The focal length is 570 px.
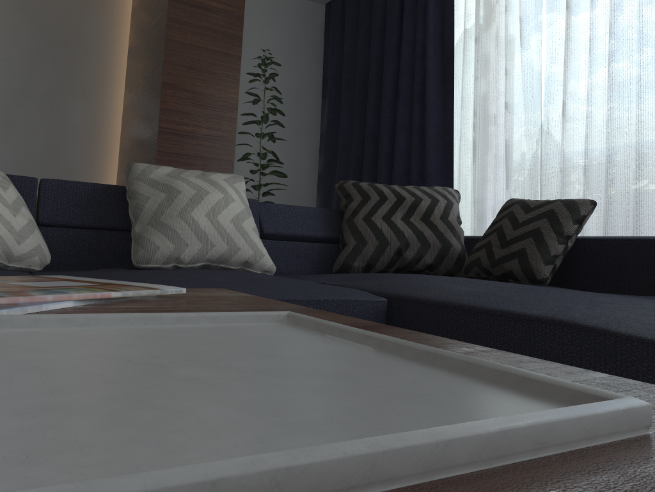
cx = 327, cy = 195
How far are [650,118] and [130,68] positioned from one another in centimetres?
319

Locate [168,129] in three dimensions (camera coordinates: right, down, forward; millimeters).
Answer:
(-880, -363, 3126)

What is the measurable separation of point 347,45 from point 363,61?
0.29 meters

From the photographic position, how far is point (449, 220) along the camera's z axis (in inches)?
95.3

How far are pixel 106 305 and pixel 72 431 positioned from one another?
41 centimetres

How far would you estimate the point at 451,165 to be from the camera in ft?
11.4

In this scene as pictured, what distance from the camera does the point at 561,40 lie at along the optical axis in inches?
117

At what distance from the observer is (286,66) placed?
15.5 ft

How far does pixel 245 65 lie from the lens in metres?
4.53

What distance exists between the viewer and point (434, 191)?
8.37 ft

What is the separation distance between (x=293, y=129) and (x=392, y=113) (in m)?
1.04

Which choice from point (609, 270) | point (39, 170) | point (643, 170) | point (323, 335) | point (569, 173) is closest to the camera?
point (323, 335)

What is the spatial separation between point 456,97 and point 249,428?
11.7 ft

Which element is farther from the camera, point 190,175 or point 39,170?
point 39,170

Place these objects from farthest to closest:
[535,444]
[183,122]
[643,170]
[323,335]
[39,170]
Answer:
1. [39,170]
2. [183,122]
3. [643,170]
4. [323,335]
5. [535,444]

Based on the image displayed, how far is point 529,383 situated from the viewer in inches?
10.2

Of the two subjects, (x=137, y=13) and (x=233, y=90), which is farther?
(x=137, y=13)

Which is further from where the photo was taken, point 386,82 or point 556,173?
point 386,82

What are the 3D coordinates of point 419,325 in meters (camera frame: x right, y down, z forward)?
(0.24, 0.33, 1.45)

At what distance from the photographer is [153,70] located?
3.33 metres

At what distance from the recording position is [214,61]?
329cm

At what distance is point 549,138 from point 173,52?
210 cm

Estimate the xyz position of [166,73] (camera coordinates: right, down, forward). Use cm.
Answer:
(-89, -68, 314)
